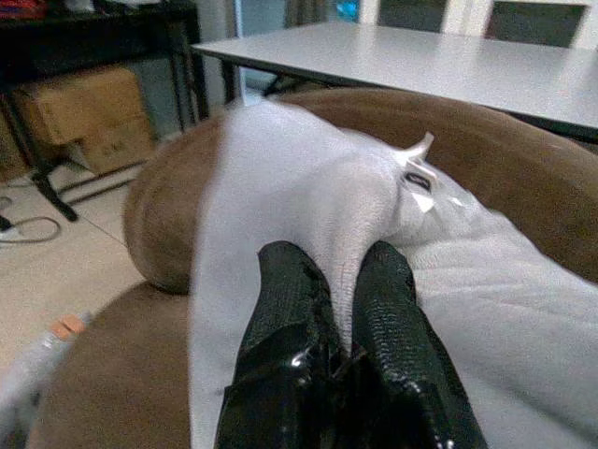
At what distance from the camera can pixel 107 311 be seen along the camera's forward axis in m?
0.67

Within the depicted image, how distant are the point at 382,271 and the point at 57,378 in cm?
65.3

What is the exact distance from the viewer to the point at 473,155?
1.639 feet

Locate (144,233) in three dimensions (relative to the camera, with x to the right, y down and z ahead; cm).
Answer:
(-25.9, 1.9, 63.2)

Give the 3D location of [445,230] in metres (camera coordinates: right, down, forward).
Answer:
(0.047, 0.003, 0.121)

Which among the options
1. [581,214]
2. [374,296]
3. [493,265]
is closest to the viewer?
[374,296]

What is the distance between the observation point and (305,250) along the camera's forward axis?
80 mm

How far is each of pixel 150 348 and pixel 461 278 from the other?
1.904 ft

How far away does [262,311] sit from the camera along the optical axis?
0.07 metres

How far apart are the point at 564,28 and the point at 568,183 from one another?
77.9 centimetres

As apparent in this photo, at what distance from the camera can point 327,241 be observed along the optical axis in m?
0.08

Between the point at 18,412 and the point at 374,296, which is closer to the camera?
the point at 374,296

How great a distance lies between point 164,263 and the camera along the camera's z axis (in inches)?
25.78

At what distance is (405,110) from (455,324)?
52.8 centimetres

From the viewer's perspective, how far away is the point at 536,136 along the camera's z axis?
480mm

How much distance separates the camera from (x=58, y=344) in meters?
0.66

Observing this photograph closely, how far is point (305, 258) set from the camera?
7.4 centimetres

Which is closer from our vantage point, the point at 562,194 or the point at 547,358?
the point at 547,358

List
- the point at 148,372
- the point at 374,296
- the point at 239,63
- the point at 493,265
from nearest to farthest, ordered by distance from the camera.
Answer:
the point at 374,296
the point at 493,265
the point at 148,372
the point at 239,63

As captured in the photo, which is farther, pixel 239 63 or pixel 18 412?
pixel 239 63

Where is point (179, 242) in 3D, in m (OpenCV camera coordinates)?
(-0.203, 0.036, 0.644)

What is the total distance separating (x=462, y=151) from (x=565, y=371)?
1.583ft

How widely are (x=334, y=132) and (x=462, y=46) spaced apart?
99.7 cm
